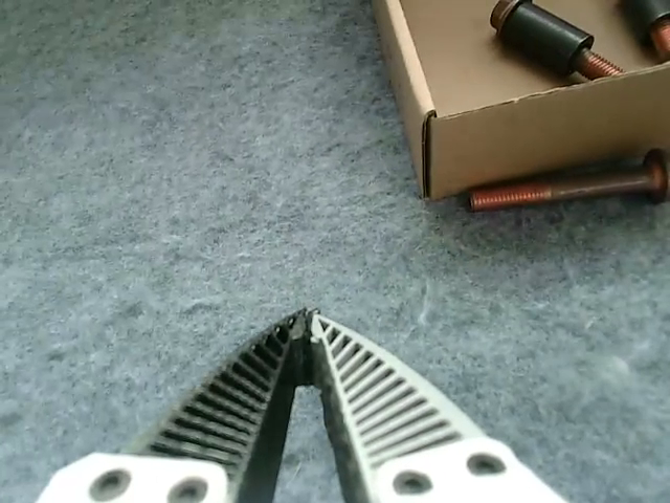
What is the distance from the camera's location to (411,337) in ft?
0.562

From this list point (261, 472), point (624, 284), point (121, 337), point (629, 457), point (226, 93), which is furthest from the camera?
point (226, 93)

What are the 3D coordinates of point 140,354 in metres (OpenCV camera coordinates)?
(-0.077, 0.041, 0.189)

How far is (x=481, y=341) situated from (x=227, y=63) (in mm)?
195

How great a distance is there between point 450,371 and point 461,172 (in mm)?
74

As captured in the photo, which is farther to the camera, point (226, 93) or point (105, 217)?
point (226, 93)

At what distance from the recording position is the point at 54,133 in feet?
0.847

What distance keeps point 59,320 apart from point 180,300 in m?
0.056

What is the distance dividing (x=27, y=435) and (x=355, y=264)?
14.4cm

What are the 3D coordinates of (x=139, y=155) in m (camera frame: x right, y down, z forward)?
(-0.098, -0.049, 0.239)

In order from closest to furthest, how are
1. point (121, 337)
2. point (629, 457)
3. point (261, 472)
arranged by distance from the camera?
point (261, 472), point (629, 457), point (121, 337)

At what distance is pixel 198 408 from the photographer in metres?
0.092

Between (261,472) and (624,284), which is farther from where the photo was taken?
(624,284)

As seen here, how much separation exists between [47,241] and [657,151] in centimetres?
26.1

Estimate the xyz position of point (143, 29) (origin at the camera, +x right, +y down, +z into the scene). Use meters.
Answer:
(-0.114, -0.133, 0.285)

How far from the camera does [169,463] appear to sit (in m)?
0.076

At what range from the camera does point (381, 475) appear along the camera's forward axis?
75 millimetres

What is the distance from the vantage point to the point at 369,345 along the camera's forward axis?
4.43 inches

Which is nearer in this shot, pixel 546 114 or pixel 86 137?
pixel 546 114

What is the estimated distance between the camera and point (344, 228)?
0.647 feet

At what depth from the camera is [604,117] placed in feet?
0.532

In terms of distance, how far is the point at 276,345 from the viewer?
0.384 ft
